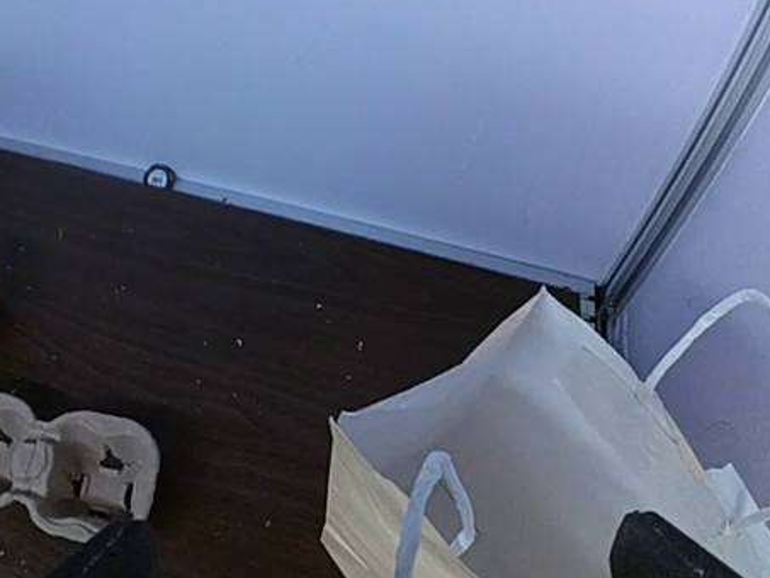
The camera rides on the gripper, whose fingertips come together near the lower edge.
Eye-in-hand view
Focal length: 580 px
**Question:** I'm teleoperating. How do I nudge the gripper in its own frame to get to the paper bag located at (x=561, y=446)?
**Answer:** 9.1 cm right, 11.0 cm down, 14.4 cm forward

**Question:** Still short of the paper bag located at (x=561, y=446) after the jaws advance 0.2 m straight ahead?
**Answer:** No

